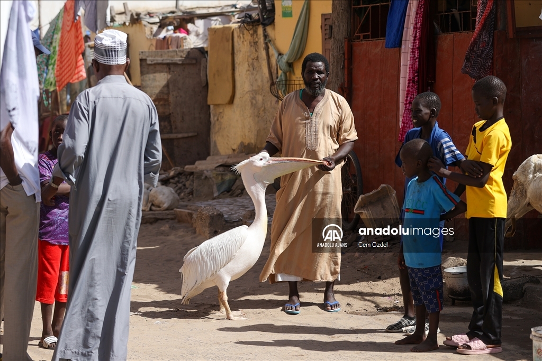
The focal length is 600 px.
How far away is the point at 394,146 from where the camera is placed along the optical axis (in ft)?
26.0

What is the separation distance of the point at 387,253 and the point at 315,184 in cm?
211

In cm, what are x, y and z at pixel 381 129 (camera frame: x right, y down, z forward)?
(148, -68, 803)

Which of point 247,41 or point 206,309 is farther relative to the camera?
point 247,41

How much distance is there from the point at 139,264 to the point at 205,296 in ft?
6.46

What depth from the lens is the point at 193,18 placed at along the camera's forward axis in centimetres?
1653

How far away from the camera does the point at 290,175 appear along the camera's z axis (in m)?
5.55

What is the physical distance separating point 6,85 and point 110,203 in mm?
899

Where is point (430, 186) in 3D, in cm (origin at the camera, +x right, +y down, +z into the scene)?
(108, 4, 409)

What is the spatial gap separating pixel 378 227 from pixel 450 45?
2394mm

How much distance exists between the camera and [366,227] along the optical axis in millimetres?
7922

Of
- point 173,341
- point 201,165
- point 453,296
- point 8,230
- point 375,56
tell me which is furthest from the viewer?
point 201,165

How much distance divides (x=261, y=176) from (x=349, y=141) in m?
0.87

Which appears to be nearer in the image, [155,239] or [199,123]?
[155,239]

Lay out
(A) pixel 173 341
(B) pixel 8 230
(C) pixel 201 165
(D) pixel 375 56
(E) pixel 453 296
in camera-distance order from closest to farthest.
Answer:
(B) pixel 8 230 → (A) pixel 173 341 → (E) pixel 453 296 → (D) pixel 375 56 → (C) pixel 201 165

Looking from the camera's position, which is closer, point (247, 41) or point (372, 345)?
point (372, 345)

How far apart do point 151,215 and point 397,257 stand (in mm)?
5166

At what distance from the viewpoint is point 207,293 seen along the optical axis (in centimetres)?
636

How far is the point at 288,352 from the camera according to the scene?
4.21 meters

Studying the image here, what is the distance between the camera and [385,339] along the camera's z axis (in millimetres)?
4465

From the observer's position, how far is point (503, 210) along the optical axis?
4.03m

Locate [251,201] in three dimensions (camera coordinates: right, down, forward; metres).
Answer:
(-0.35, 0.37, 10.69)

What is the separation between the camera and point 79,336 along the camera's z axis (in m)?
3.45
